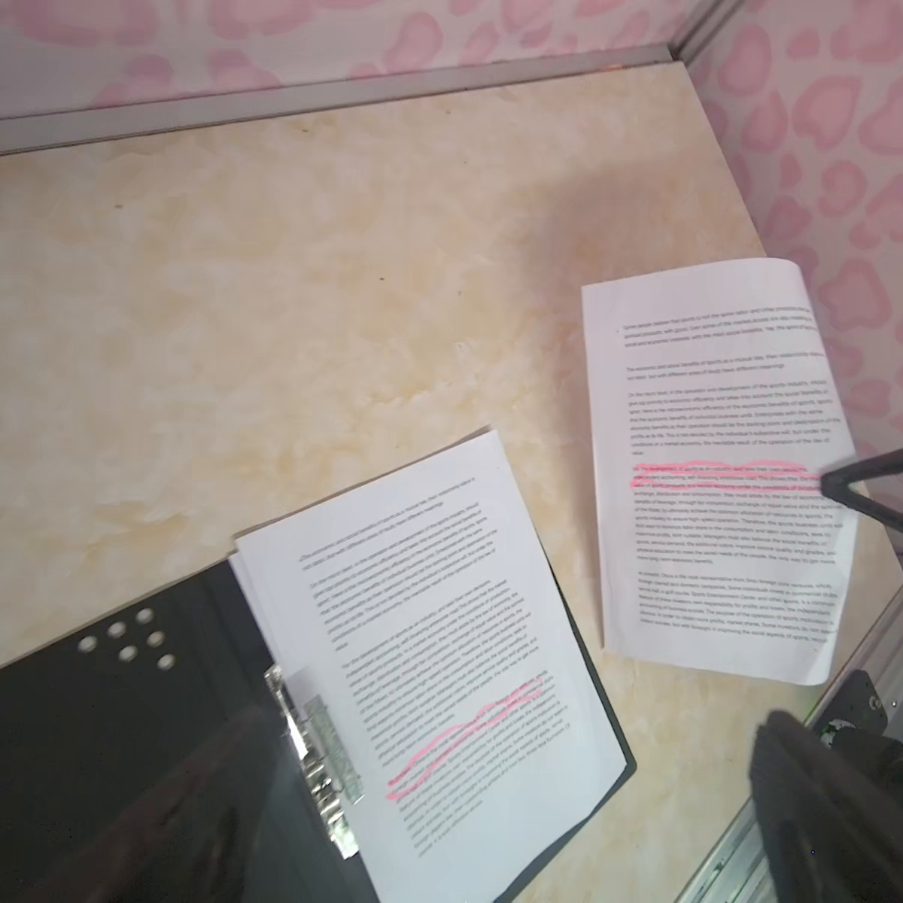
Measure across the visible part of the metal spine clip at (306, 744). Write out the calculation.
Real size ≈ 13.0 cm
Edges: (274, 665), (351, 856)
Size in the image = sqrt((351 - 274)^2 + (856 - 665)^2) = 206 px
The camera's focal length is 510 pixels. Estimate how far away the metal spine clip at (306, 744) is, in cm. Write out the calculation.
Depth = focal length * real size / size in the image = 510 * 13.0 / 206 = 32.2 cm
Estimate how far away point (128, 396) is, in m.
0.328
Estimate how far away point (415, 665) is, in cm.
37.7
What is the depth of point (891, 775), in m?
0.464
